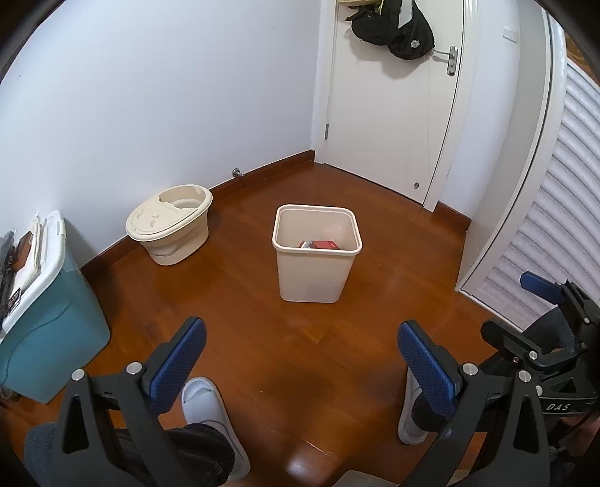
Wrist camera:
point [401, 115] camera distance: 112.8 centimetres.
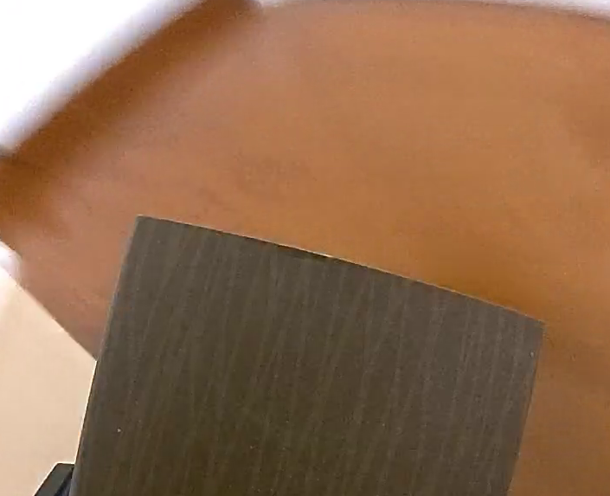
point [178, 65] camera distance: 104.5 centimetres.
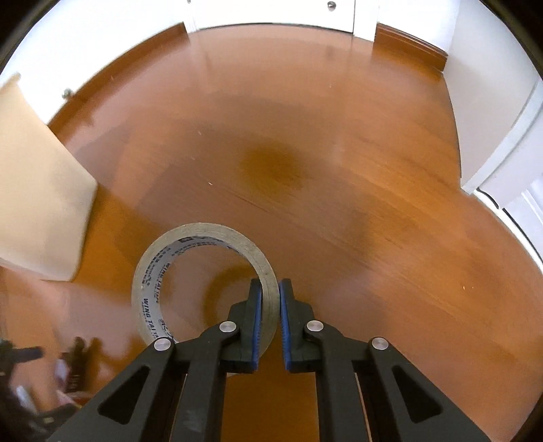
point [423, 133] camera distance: 23.2 centimetres.
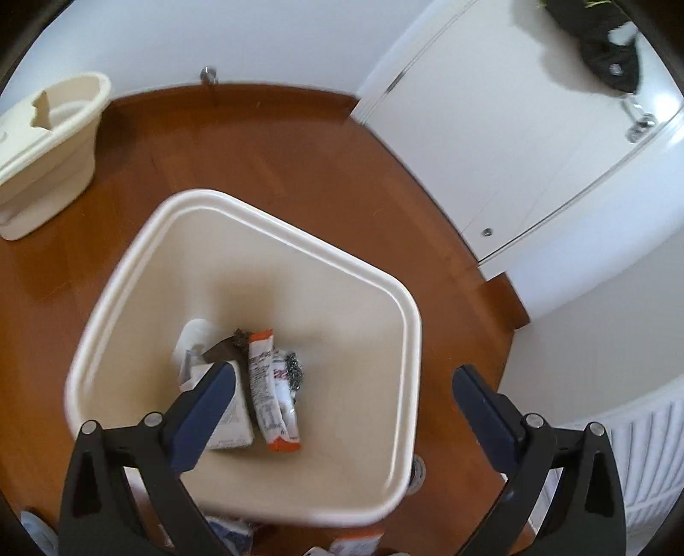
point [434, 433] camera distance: 51.8 centimetres.
